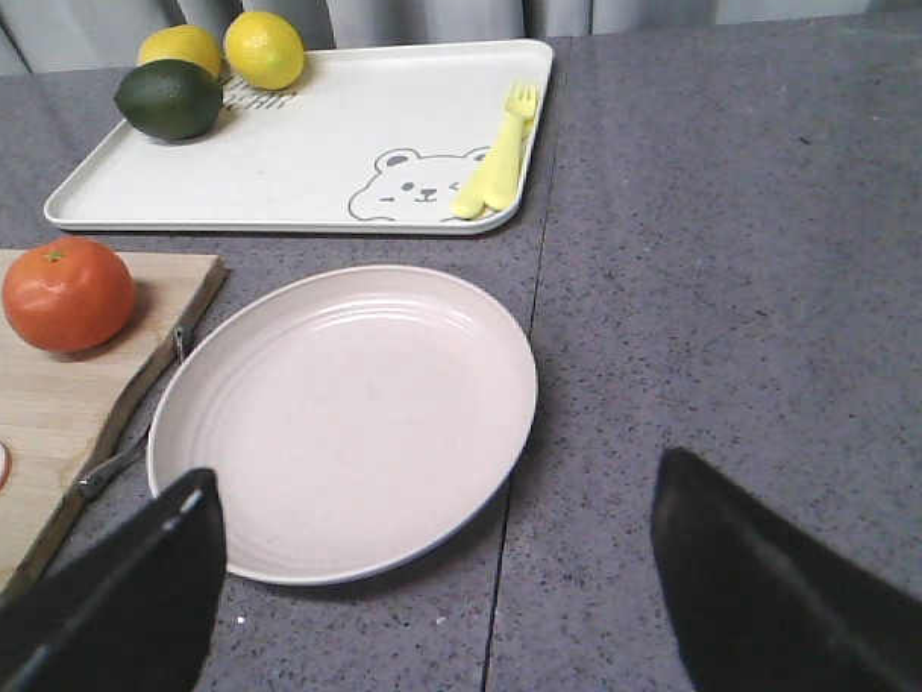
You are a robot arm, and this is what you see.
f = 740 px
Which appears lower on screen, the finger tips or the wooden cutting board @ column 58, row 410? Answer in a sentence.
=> In the photo, the finger tips appear lower than the wooden cutting board @ column 58, row 410.
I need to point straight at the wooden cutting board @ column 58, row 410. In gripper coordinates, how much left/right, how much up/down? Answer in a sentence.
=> The in-plane displacement from the gripper axis to the wooden cutting board @ column 58, row 410 amounts to 21.3 centimeters left and 12.9 centimeters down.
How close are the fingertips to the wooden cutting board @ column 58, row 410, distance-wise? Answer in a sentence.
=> Distance from the claw tips to the wooden cutting board is estimated at 37.0 centimeters.
